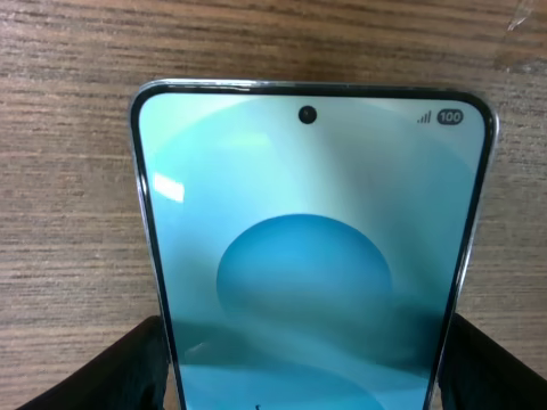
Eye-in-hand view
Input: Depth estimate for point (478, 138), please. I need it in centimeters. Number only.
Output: 7.0
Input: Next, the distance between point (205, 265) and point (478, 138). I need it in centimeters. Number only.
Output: 6.3
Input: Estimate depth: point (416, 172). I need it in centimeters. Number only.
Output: 7.2
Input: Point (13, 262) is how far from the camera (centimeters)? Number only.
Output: 9.9
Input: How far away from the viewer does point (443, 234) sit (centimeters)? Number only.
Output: 7.7
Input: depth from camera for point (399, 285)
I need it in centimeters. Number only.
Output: 8.2
